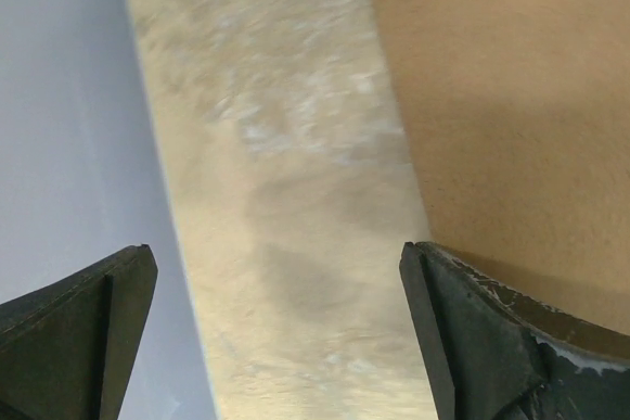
my fingertips and the brown sheet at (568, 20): how far apart (centimetres)?
10.3 cm
